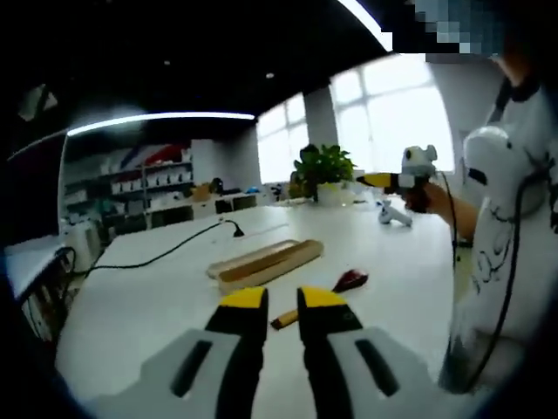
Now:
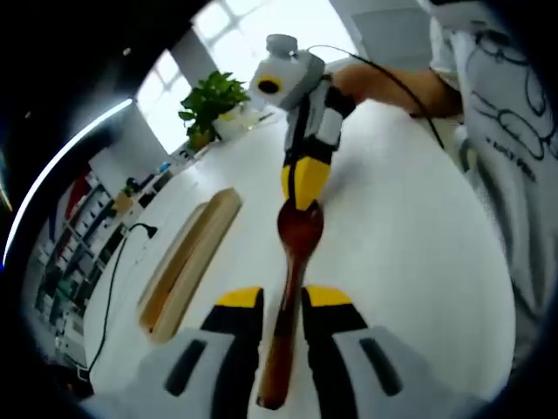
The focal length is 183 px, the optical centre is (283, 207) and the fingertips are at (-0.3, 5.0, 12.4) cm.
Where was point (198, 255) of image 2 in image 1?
[276, 268]
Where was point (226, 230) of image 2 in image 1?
[302, 264]
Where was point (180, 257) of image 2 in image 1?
[262, 262]
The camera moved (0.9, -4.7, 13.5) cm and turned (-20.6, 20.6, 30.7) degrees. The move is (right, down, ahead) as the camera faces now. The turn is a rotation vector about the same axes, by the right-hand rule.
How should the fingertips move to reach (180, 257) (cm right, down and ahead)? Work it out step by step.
Same point in image 1: (262, 262)
Lens distortion: too large to triangulate
Depth ~ 20.4 cm
Right of the camera ~ -13.4 cm
Down from the camera ~ 6.4 cm
From the fingertips = (right, down, depth) - fingertips = (-13.4, 6.4, 20.4) - (-0.3, 5.0, 12.4) = (-13.1, 1.4, 8.0) cm
Between the fingers? no
